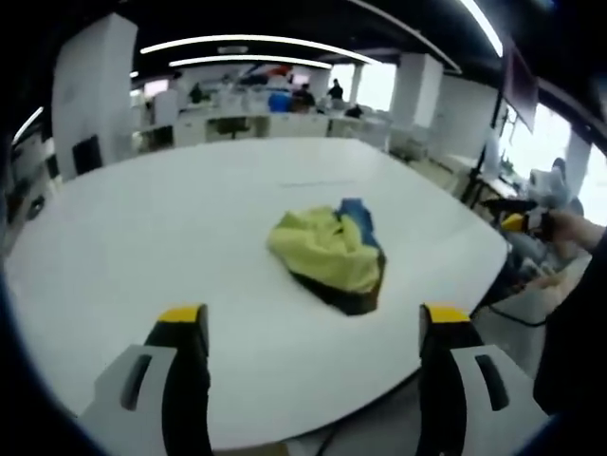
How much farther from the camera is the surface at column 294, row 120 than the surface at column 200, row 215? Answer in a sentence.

The front-to-back separation from the surface at column 200, row 215 back to the surface at column 294, row 120 is 6.0 ft.

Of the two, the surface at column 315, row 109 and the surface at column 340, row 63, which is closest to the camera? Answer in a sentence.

Out of the surface at column 315, row 109 and the surface at column 340, row 63, closest to the camera is the surface at column 315, row 109.

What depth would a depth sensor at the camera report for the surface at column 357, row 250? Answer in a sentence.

From the lens, the surface at column 357, row 250 is about 1.1 ft away.

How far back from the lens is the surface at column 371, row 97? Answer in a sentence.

Along the camera's viewing axis, the surface at column 371, row 97 is 18.4 ft out.

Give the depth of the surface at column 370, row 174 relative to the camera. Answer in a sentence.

The distance from the camera to the surface at column 370, row 174 is 2.6 ft.

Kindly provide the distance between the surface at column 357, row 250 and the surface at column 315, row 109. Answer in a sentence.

In the real scene, the surface at column 357, row 250 and the surface at column 315, row 109 are separated by 9.3 ft, point to point.

